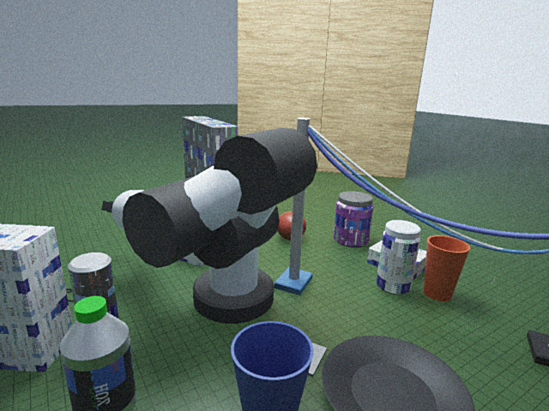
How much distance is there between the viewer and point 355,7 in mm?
1341

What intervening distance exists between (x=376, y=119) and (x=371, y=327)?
1.054 metres

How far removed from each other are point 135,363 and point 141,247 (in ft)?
0.520

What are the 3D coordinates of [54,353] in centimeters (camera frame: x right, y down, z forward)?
(-30.2, 20.3, 49.4)

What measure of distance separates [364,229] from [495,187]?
89.3 cm

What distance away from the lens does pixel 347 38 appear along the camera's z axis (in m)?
1.379

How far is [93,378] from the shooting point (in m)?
0.376

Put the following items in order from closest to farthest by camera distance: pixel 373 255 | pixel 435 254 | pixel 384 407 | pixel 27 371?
1. pixel 384 407
2. pixel 27 371
3. pixel 435 254
4. pixel 373 255

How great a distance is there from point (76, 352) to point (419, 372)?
0.425m

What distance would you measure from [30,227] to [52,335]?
0.490 ft

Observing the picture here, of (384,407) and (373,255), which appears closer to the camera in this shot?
(384,407)

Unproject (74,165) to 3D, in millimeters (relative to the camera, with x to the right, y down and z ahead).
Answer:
(-846, -168, 1522)

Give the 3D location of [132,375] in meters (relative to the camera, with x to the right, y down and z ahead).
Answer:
(-0.166, 0.199, 0.422)

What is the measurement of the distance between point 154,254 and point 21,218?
2.271 ft

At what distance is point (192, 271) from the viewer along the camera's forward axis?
0.736 metres

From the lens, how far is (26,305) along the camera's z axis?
44.0cm

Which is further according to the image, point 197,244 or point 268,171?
point 197,244

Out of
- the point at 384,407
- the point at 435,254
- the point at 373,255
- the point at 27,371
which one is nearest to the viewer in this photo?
the point at 384,407

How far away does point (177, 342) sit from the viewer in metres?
0.538

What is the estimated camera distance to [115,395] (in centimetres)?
39.7

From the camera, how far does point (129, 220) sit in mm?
504

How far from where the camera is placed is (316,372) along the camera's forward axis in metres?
0.491
